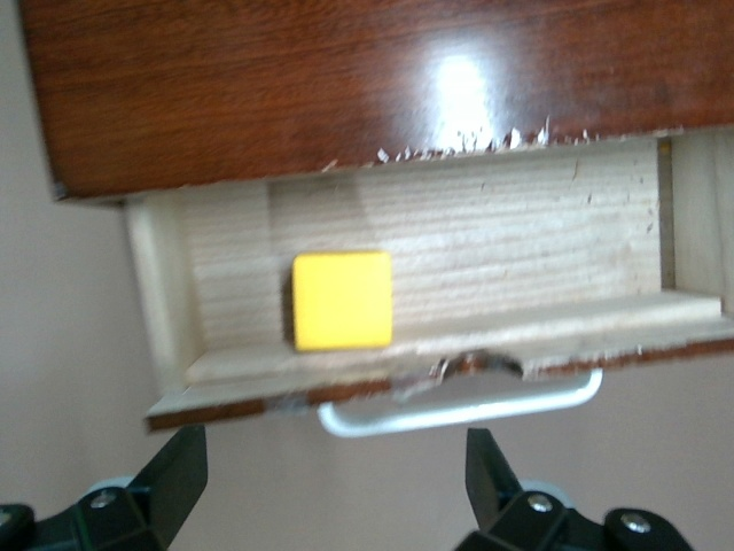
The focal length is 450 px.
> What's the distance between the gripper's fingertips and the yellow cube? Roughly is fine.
8 centimeters.
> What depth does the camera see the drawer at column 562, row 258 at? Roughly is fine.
28 centimeters.
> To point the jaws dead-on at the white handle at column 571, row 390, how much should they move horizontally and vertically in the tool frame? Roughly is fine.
13 centimeters to the right, 2 centimeters down.
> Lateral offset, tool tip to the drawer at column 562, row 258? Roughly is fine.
13 centimeters to the right.
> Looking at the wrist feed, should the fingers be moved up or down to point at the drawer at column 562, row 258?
Up.
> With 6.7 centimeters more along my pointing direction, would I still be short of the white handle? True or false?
True.
